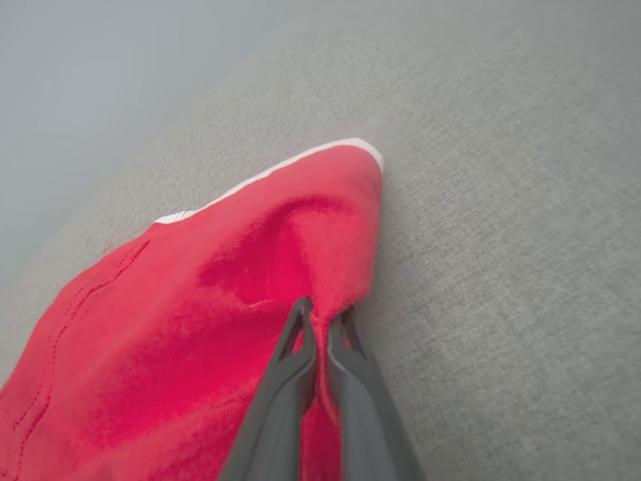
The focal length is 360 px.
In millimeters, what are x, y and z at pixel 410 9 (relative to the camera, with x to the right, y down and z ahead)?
(66, -172, 280)

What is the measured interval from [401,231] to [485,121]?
68 mm

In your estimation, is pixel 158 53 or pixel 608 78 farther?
pixel 158 53

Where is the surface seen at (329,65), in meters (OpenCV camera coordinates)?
(0.006, -0.140, 0.299)

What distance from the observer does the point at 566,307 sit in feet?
0.38

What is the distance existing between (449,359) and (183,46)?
634mm

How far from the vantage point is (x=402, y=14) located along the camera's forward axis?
0.923 ft

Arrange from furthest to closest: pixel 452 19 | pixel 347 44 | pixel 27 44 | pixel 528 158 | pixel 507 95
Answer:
pixel 27 44, pixel 347 44, pixel 452 19, pixel 507 95, pixel 528 158

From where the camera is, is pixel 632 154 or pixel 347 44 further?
pixel 347 44

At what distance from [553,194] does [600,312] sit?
1.92 inches

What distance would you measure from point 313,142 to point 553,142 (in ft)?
0.45

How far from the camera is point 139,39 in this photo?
1.853ft

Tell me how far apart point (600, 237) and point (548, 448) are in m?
0.07

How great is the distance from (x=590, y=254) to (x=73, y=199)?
0.81 meters

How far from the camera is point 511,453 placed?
0.10m

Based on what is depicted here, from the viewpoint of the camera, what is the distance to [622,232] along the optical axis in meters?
0.12

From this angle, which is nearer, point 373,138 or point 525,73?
point 525,73

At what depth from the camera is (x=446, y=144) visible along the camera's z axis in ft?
0.59

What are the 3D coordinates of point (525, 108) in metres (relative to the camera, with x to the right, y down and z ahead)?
(0.093, -0.060, 0.167)

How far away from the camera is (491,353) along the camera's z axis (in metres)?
0.12

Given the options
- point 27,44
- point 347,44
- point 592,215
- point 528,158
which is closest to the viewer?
point 592,215

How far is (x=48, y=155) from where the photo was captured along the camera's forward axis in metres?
0.64

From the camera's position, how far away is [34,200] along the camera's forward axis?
0.69 metres
